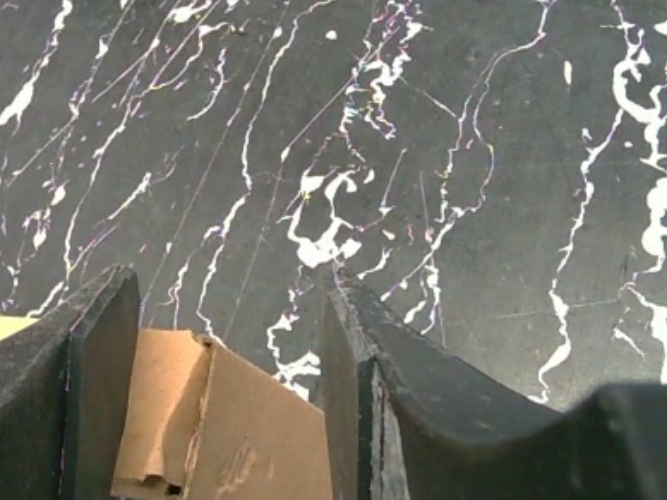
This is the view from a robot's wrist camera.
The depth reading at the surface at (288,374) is 0.277 m.
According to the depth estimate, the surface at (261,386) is 0.166 m from the camera.
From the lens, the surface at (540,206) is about 0.275 m away.
